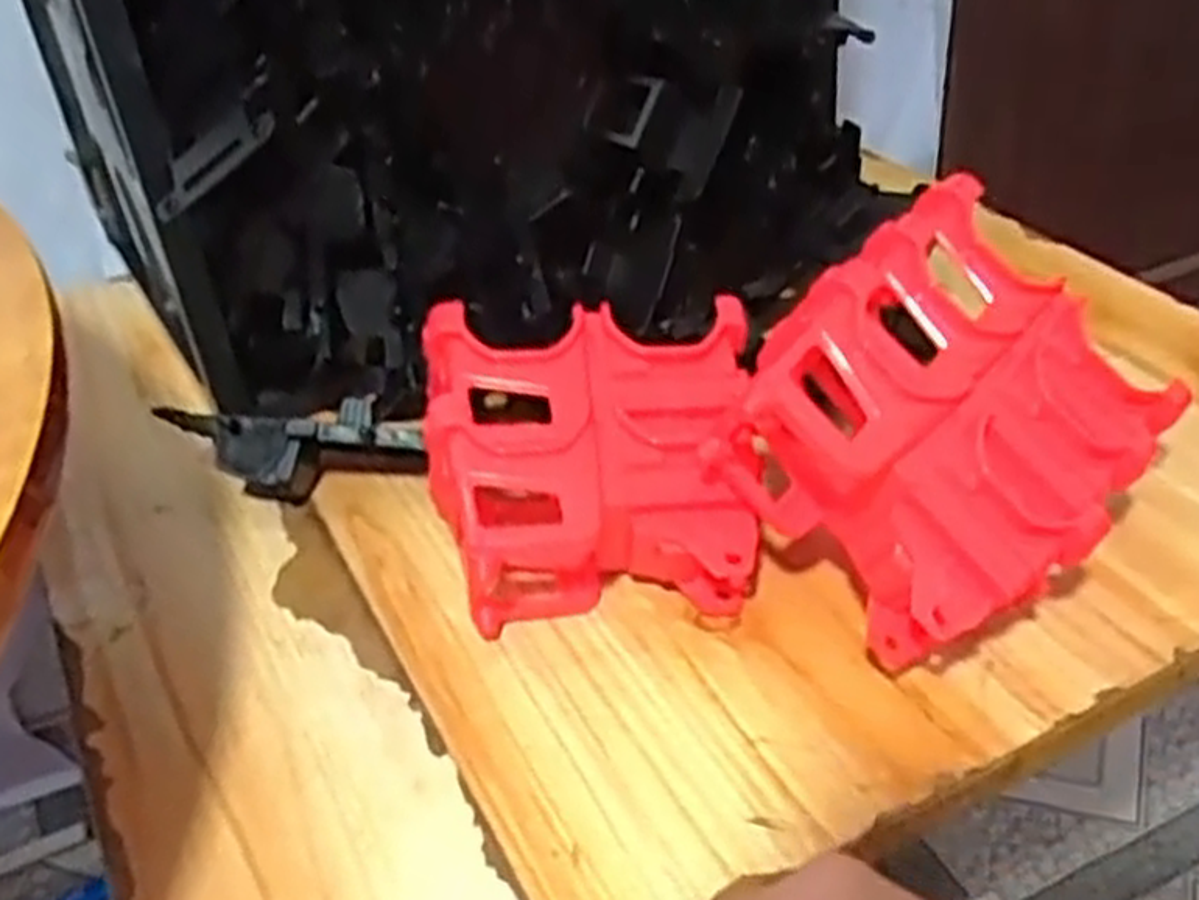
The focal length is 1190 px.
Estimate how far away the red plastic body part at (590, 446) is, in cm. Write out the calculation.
Edge pixels: (577, 308), (577, 614)
Physical size: about 14.1 cm
Apparent size = 614 - 308 = 306 px
Depth = focal length * physical size / apparent size = 1190 * 14.1 / 306 = 54.8 cm
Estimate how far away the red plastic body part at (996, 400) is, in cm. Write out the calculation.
Edge pixels: (886, 668), (1174, 383)
Physical size: about 17.7 cm
Apparent size = sqrt((1174 - 886)^2 + (668 - 383)^2) = 405 px
Depth = focal length * physical size / apparent size = 1190 * 17.7 / 405 = 52.0 cm
